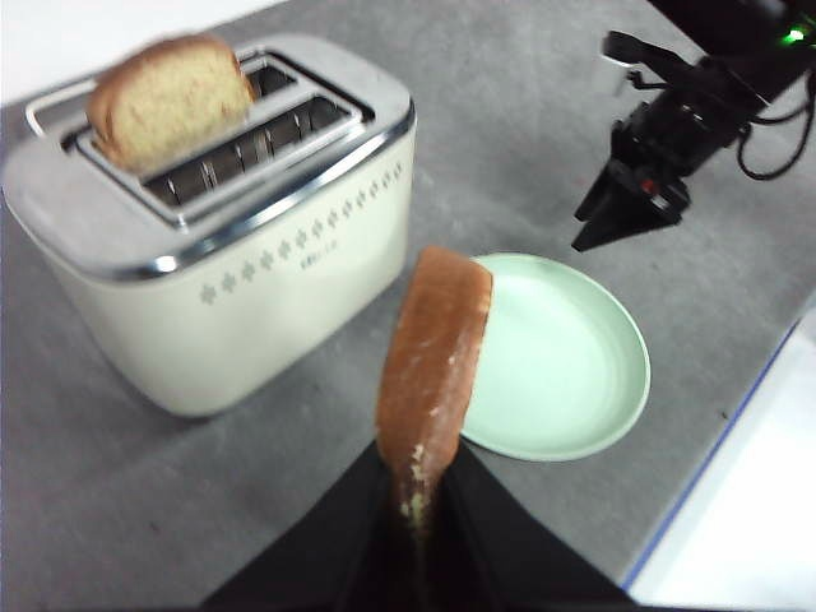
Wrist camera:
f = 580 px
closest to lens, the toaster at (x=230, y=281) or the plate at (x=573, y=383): toaster
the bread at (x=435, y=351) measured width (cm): 1.6
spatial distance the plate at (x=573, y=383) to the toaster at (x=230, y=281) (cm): 29.3
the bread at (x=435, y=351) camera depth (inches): 4.0
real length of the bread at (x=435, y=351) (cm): 5.0
